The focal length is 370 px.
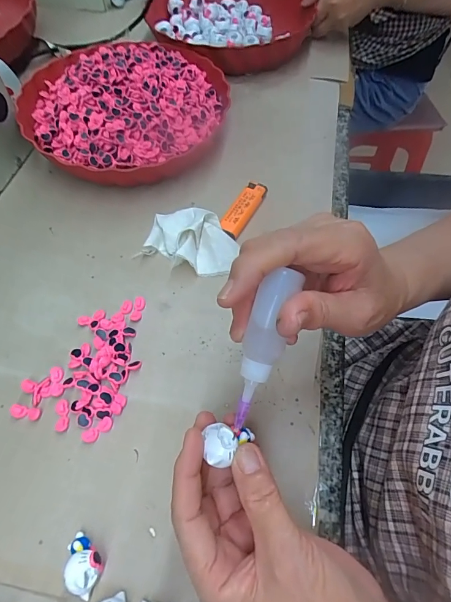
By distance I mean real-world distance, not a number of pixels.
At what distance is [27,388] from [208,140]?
0.311 m

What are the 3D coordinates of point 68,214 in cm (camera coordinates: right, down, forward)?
(-17.1, -9.5, 40.3)

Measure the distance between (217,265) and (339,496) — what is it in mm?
219

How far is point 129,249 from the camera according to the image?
0.376 metres

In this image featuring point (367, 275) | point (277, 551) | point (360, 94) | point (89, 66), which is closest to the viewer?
point (277, 551)

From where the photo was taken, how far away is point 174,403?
29.7 centimetres

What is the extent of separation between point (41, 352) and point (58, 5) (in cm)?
65.1

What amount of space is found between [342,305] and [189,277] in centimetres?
18.9

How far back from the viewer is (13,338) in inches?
12.74

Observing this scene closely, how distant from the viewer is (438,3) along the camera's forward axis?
1.721 feet

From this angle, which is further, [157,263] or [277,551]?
[157,263]

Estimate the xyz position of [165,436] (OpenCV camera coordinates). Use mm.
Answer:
(-46, 105, 286)

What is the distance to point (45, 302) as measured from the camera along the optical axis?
345 mm

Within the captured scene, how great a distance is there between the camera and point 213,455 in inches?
7.90

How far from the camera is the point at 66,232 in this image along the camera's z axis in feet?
1.285

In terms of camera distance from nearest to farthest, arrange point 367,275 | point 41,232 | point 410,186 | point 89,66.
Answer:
point 367,275 < point 41,232 < point 89,66 < point 410,186

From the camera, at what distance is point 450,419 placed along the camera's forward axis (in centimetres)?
20.2

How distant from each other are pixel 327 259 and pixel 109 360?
201mm

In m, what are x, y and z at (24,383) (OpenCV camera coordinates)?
(-0.161, 0.066, 0.296)

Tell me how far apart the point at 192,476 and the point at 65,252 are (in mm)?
274

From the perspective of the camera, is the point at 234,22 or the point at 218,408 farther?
the point at 234,22

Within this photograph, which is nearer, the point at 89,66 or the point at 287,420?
the point at 287,420

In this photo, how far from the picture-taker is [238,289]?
174 millimetres
